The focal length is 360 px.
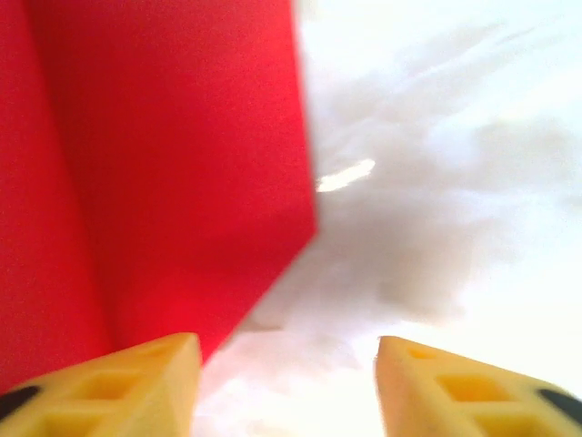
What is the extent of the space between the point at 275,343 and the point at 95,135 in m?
0.091

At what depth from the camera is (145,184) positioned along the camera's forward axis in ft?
0.376

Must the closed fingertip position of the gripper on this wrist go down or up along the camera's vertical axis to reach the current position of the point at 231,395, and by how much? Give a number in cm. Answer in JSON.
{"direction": "down", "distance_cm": 3.4}

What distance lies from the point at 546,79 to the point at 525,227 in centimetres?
3.7

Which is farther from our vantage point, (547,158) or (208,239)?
(208,239)

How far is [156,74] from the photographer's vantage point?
0.346 feet

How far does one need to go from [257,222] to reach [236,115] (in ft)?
0.110

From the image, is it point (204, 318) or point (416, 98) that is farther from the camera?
point (204, 318)

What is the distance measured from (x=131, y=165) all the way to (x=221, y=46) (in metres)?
0.046

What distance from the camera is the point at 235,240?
117 millimetres

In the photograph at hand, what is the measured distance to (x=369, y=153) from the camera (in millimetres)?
102

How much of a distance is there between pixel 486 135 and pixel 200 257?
0.092 m

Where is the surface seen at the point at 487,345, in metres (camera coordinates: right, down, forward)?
(0.060, 0.037, 0.105)

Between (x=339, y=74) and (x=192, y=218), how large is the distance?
63 millimetres

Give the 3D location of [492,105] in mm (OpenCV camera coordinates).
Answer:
(53, -30, 90)

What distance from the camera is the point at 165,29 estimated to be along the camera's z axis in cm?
10.2

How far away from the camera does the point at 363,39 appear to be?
0.313 ft

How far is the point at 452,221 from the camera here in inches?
3.94

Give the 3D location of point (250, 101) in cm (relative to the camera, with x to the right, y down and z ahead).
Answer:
(-1.0, -3.5, 10.5)

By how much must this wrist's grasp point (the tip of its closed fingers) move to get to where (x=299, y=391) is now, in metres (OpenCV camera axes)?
(0.004, 0.027, 0.036)

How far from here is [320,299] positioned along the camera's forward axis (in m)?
0.118

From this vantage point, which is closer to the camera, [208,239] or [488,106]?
[488,106]

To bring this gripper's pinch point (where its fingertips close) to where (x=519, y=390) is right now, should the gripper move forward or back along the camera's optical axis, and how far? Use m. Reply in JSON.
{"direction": "back", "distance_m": 0.030}

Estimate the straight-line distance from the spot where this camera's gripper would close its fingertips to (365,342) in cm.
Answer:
3.5

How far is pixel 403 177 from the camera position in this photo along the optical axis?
101 millimetres
